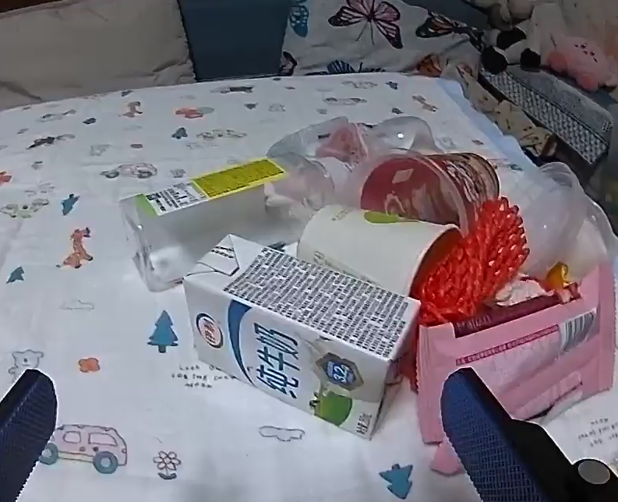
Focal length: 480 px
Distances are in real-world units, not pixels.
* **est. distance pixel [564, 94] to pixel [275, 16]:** 33 in.
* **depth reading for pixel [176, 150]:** 18 in.
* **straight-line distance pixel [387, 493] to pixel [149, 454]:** 5 in.
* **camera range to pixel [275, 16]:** 49 in.
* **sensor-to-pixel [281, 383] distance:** 9 in.
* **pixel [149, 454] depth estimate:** 8 in.
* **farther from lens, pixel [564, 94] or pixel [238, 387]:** Pixel [564, 94].
